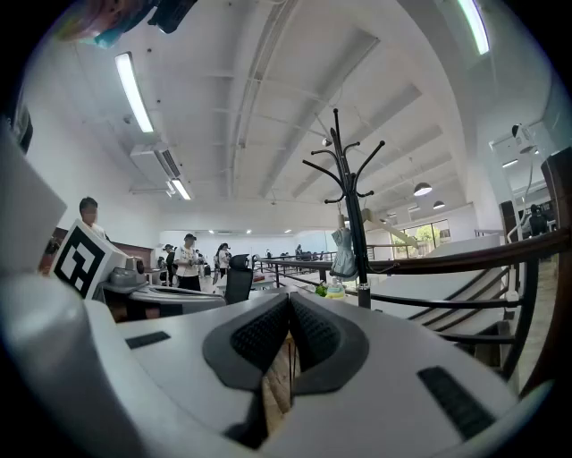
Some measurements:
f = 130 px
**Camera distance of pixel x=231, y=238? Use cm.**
487 cm

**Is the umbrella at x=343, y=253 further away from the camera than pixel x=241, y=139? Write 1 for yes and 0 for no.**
0

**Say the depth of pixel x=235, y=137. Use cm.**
231 cm

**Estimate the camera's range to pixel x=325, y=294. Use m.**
0.82 m

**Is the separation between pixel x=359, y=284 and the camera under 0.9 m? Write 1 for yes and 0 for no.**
1

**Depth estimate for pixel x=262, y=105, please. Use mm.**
1836 mm

